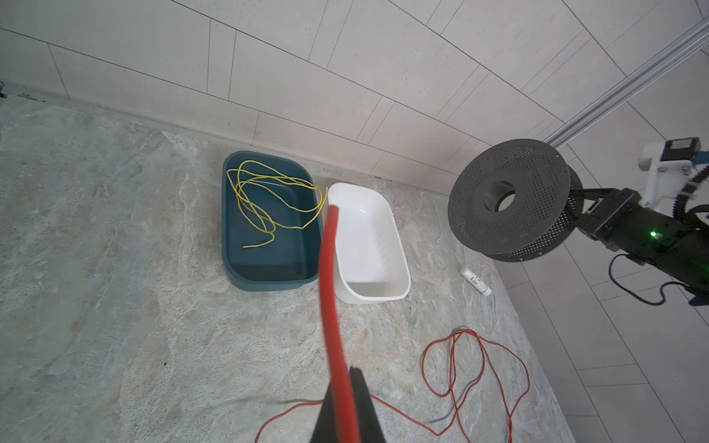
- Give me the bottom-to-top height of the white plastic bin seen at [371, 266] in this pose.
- 2.3 inches
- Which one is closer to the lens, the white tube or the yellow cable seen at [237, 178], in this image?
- the yellow cable
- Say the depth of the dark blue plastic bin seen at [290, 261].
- 18.1 inches
